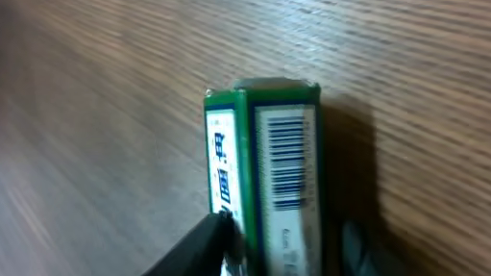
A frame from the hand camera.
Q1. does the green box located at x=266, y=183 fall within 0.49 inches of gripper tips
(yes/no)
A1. No.

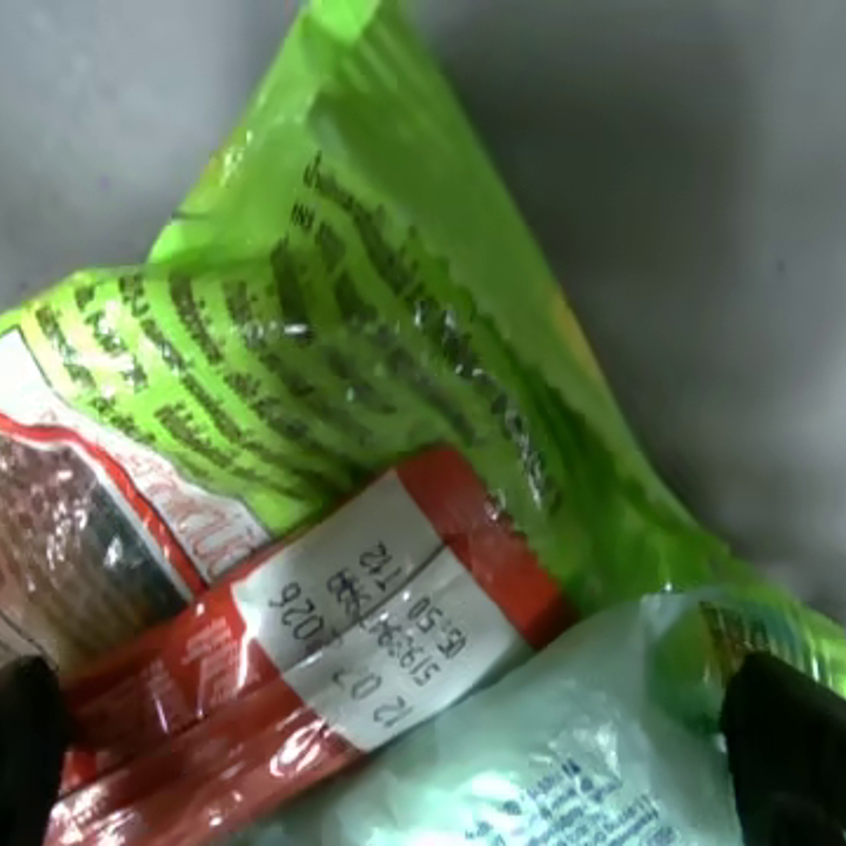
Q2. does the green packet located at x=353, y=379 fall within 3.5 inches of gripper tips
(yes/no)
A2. Yes.

